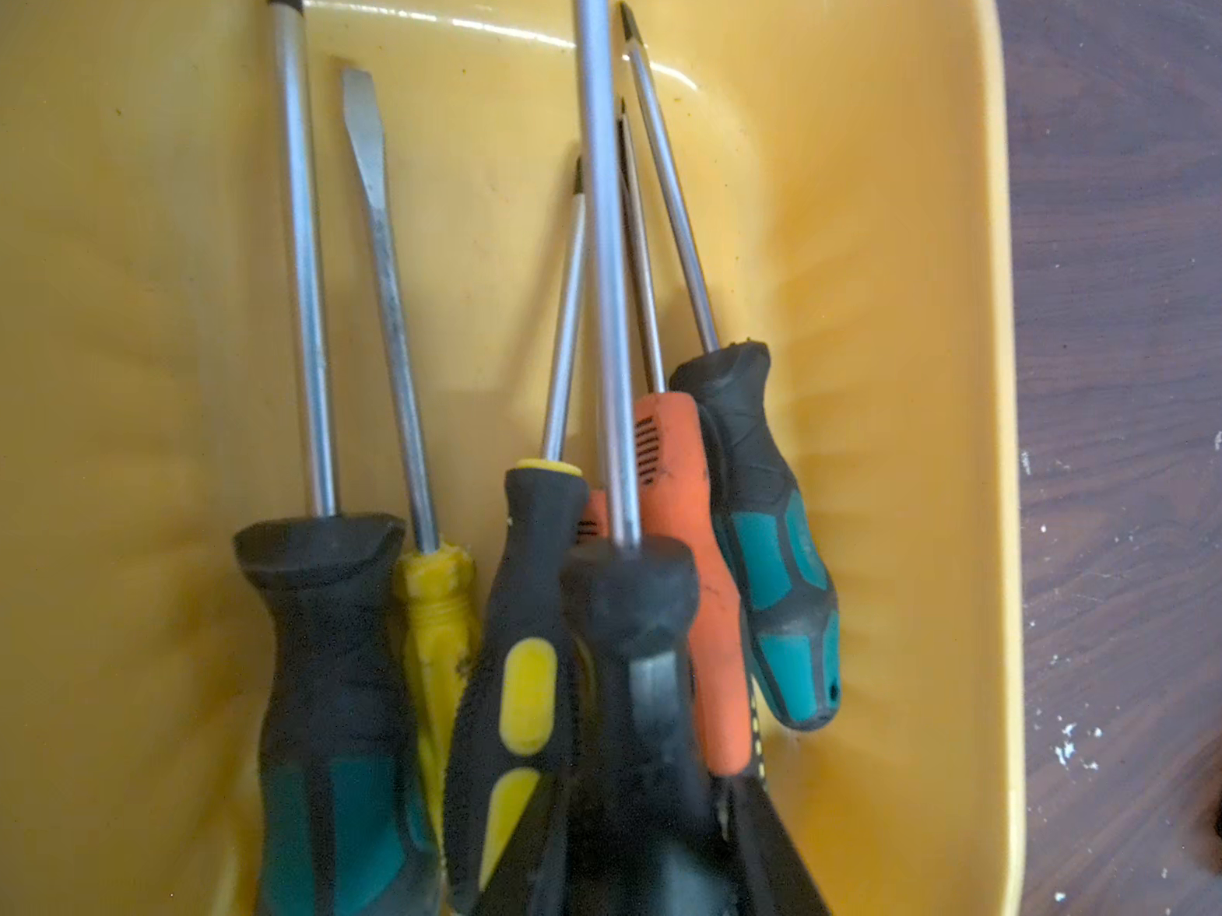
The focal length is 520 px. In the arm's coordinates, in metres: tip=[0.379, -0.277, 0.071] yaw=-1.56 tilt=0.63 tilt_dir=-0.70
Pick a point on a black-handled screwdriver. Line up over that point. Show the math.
Black-handled screwdriver: pixel (348, 840)
Spot straight below the gripper: (647, 782)
Gap right in the image ≈ -0.050 m
Gap up in the image ≈ -0.009 m
Image right, in the arm's axes = (cos(yaw), sin(yaw)) = (cos(-1.56), sin(-1.56)) = (0.011, -1.000)
Image up, in the arm's axes = (-sin(yaw), cos(yaw)) = (1.000, 0.011)
Move = gap right * image right + gap up * image up = -0.050 * (0.011, -1.000) + (-0.009) * (1.000, 0.011) = (-0.010, 0.050) m
Target = tip + move = (0.379, -0.277) + (-0.010, 0.050) = (0.369, -0.227) m
Length of the move = sqrt((-0.010)^2 + 0.050^2) = 0.051 m
Lined up to begin with (within 0.02 m)? 0.051 >= 0.02, so no
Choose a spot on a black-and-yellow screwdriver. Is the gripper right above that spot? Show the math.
Black-and-yellow screwdriver: pixel (514, 723)
Spot straight below the gripper: (647, 782)
Gap right in the image ≈ -0.022 m
Gap up in the image ≈ 0.009 m
Image right, in the arm's axes = (cos(yaw), sin(yaw)) = (cos(-1.56), sin(-1.56)) = (0.011, -1.000)
Image up, in the arm's axes = (-sin(yaw), cos(yaw)) = (1.000, 0.011)
Move = gap right * image right + gap up * image up = -0.022 * (0.011, -1.000) + 0.009 * (1.000, 0.011) = (0.009, 0.022) m
Target = tip + move = (0.379, -0.277) + (0.009, 0.022) = (0.388, -0.255) m
Length of the move = sqrt(0.009^2 + 0.022^2) = 0.024 m
Lined up (within 0.02 m)? 0.024 >= 0.02, so no
